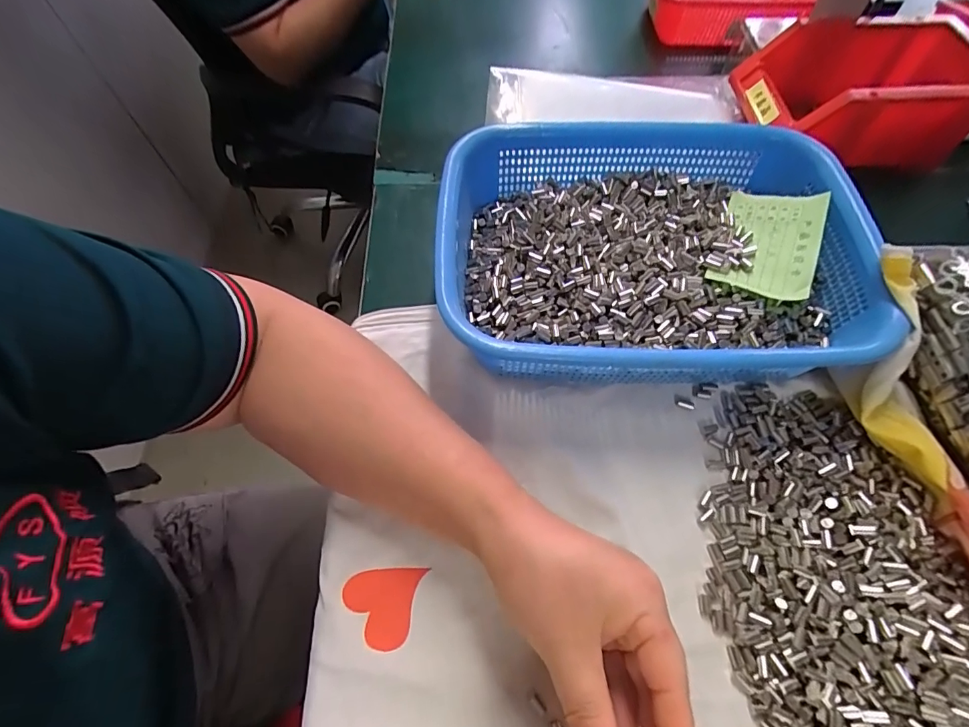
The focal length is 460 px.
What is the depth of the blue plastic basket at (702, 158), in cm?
33.7
